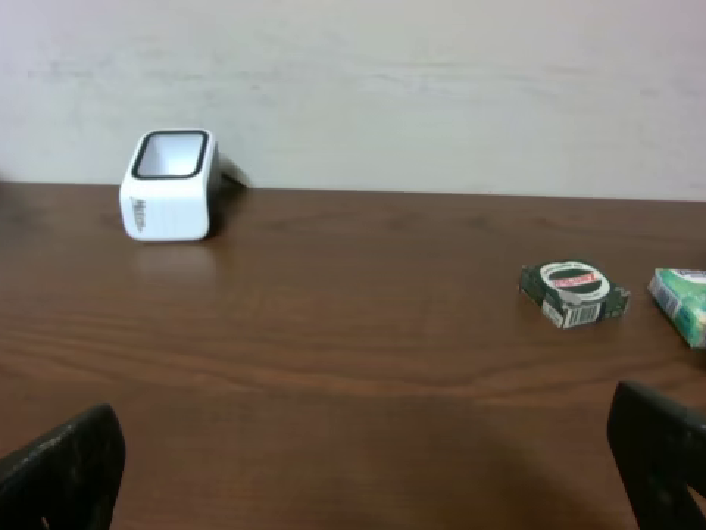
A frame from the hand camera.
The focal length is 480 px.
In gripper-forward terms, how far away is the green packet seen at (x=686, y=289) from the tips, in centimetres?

26.6cm.

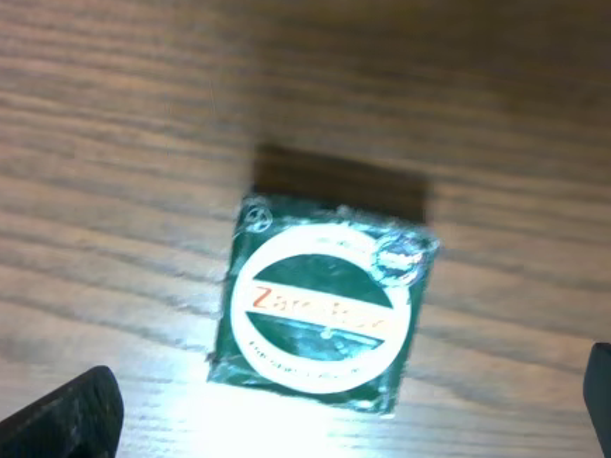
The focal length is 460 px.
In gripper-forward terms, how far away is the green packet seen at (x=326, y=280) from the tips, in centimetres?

4.9cm.

